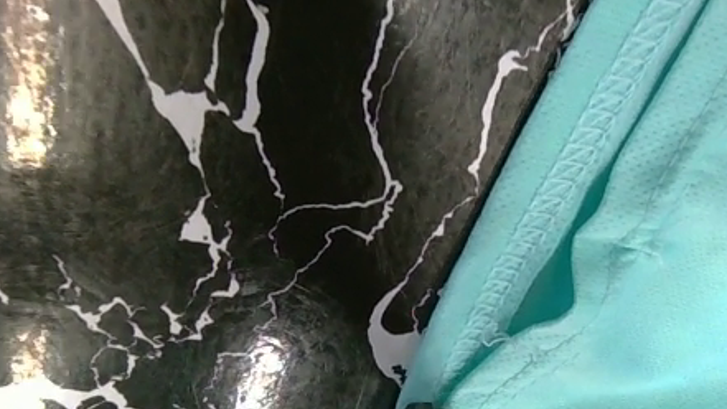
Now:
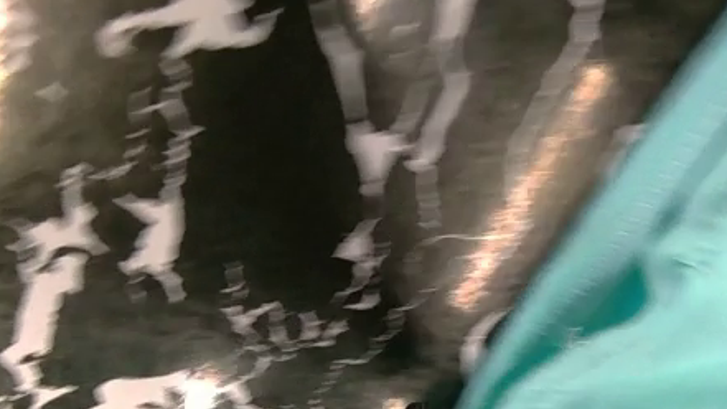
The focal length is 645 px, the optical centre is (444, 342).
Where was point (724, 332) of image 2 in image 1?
[679, 294]
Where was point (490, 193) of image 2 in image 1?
[341, 152]
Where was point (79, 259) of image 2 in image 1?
out of view
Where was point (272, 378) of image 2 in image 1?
[147, 377]
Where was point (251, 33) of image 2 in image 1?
out of view
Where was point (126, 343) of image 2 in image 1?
out of view
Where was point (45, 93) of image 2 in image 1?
out of view
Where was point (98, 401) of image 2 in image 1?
out of view
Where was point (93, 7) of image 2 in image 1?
out of view
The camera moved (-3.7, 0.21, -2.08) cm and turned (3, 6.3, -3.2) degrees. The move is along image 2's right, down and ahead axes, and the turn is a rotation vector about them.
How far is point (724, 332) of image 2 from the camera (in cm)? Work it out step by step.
In image 1: (679, 294)
Lens distortion: small
With the camera's turn undone = (679, 294) rotated by (-3, -6.3, 3.2) degrees = (602, 340)
Shift in x = 602 - 724 = -122 px
Pixels from centre = 602 - 444 = 158 px
Depth = (focal length * move right - pixels from centre * move ahead) / shift = (645 * (-3.7) - 158 * (-2.08)) / (-122) = (-2386.5 - (-328.64)) / (-122) = -2057.86 / (-122) = 16.9 cm
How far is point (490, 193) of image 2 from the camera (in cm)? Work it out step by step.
In image 1: (341, 152)
Lens distortion: small
With the camera's turn undone = (341, 152) rotated by (-3, -6.3, 3.2) degrees = (279, 177)
Shift in x = 279 - 490 = -211 px
Pixels from centre = 279 - 444 = -165 px
Depth = (focal length * move right - pixels from centre * move ahead) / shift = (645 * (-3.7) - (-165) * (-2.08)) / (-211) = (-2386.5 - 343.2) / (-211) = -2729.7 / (-211) = 12.9 cm
